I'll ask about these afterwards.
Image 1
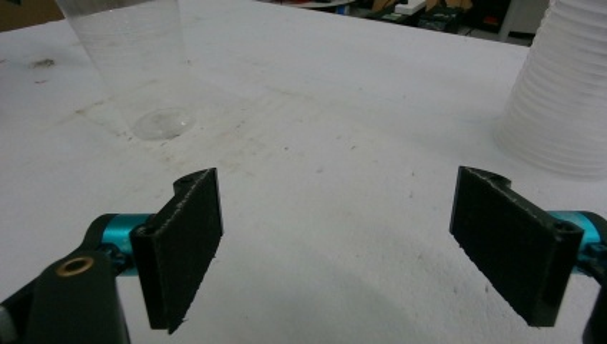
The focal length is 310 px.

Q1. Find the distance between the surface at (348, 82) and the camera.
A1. 0.280 metres

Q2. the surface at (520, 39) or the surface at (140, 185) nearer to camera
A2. the surface at (140, 185)

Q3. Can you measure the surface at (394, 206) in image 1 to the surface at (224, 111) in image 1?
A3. 0.153 metres

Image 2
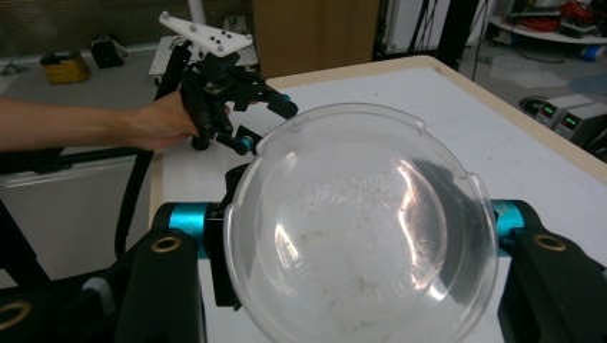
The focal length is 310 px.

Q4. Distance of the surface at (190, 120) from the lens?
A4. 0.362 metres

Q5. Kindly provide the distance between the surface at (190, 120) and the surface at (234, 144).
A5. 0.076 metres

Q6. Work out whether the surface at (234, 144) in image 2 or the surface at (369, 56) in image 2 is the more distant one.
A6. the surface at (369, 56) in image 2

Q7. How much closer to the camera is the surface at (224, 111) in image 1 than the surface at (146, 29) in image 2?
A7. 1.911 metres

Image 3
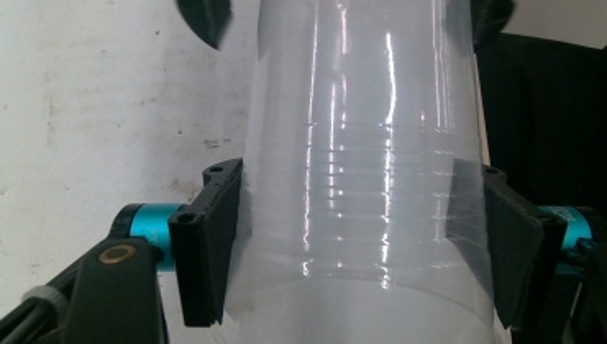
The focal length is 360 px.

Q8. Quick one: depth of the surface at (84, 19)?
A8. 0.237 metres

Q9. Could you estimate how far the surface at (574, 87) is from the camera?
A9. 0.329 metres

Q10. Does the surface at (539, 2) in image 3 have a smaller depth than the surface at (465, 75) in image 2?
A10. yes

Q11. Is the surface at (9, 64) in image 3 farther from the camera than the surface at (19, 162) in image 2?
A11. no

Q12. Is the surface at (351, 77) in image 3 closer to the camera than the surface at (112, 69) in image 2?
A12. yes

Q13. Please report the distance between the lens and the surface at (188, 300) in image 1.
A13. 0.075 metres

